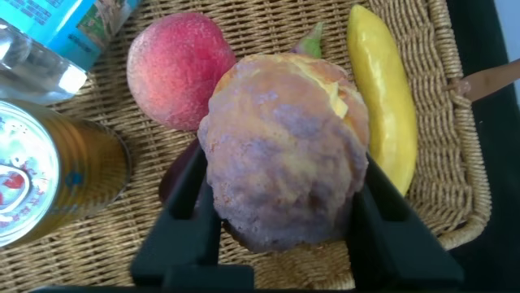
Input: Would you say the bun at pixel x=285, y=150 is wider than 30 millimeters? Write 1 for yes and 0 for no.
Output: 1
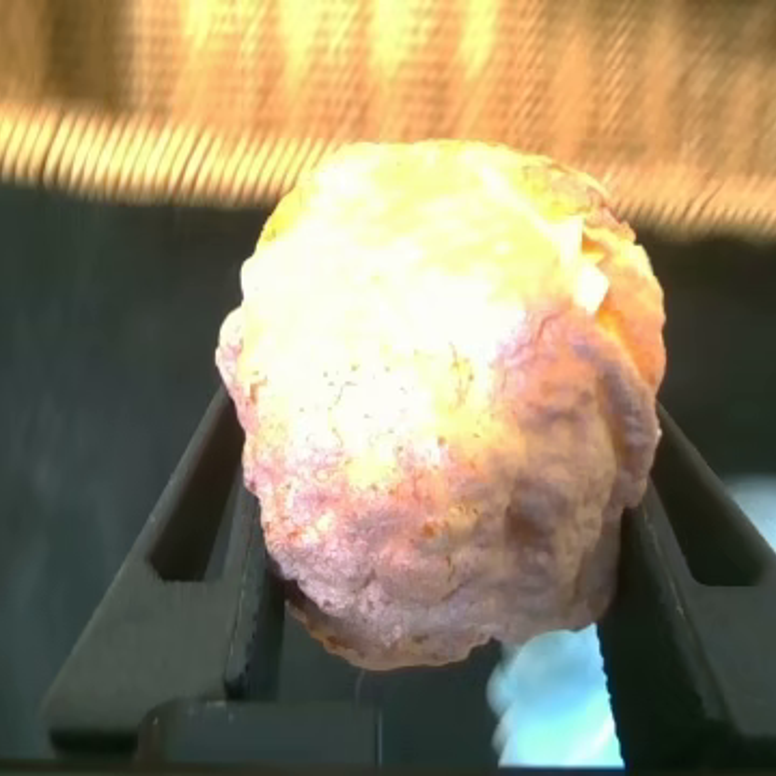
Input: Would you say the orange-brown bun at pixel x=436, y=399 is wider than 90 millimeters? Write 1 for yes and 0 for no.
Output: 0
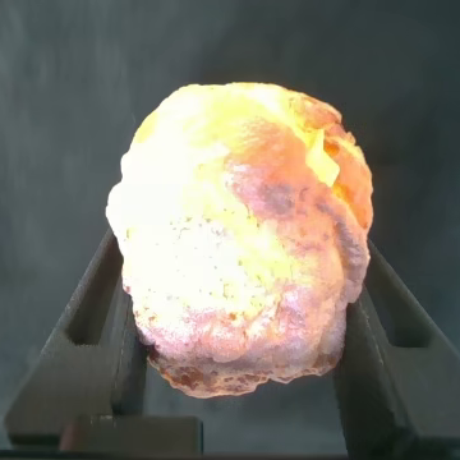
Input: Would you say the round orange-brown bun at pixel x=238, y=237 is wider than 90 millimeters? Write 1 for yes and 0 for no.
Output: 0
